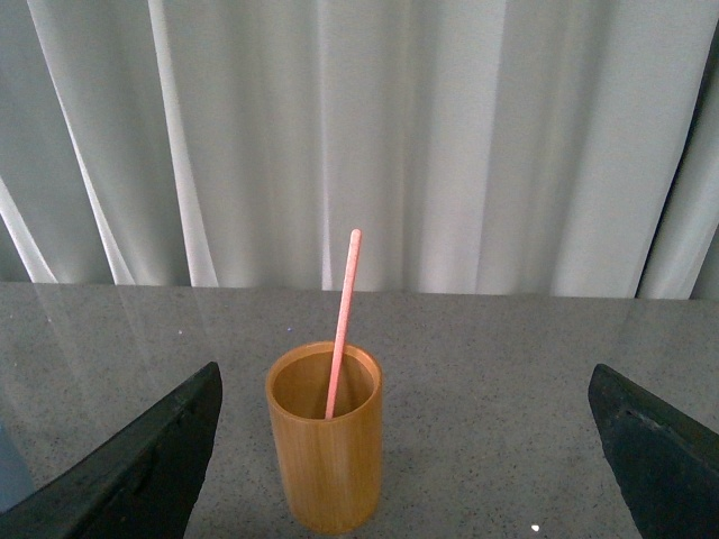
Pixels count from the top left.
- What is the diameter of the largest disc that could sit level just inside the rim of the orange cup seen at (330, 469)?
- about 76 millimetres
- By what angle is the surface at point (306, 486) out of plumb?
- about 1°
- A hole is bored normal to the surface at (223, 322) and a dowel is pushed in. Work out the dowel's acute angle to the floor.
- about 90°
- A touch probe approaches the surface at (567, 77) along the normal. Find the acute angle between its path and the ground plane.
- about 5°
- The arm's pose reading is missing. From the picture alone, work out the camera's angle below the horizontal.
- about 29°
